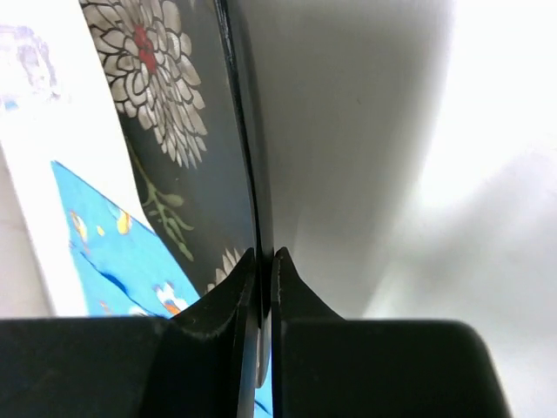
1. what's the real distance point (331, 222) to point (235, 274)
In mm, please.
102 millimeters.
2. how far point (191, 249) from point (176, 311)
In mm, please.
148 millimeters.
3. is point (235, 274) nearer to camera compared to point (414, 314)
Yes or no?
Yes.
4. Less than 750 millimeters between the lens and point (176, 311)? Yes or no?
Yes.
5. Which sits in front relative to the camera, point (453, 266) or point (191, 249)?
Point (453, 266).
